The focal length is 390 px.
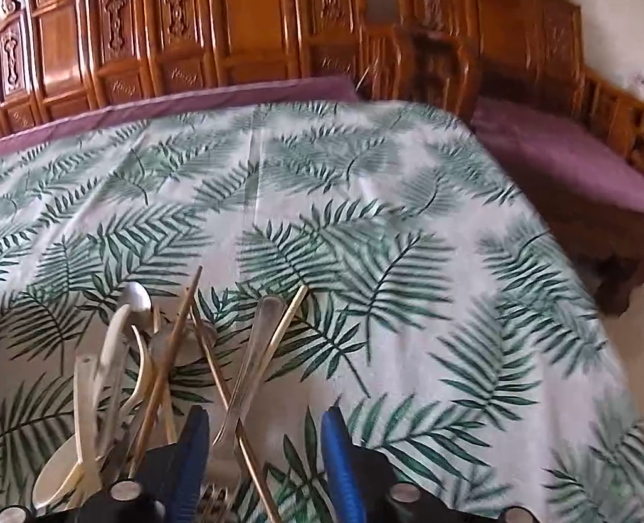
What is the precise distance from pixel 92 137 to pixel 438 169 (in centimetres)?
55.3

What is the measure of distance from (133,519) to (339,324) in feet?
0.674

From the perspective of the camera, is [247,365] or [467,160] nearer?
[247,365]

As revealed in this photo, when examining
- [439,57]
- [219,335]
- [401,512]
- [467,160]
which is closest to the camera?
[401,512]

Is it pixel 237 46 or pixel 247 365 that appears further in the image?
pixel 237 46

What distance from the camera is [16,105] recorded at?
1080mm

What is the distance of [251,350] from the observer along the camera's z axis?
23.9 cm

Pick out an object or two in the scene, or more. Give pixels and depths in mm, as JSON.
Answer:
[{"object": "metal fork", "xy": [246, 390], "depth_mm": 217}, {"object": "crossed chopstick", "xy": [262, 491], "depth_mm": 168}]

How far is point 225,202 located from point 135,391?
0.222m

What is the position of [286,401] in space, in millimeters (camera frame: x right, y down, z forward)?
(-20, 80, 213)

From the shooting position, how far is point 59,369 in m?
0.219

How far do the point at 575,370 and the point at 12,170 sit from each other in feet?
2.687

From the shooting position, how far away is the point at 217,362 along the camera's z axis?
229 mm

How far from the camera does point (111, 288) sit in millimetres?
281

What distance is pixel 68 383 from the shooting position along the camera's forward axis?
0.211 m

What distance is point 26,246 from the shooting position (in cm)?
33.1

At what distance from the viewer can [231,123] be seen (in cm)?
54.8

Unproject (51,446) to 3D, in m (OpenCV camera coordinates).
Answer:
(-0.166, 0.110, 0.174)
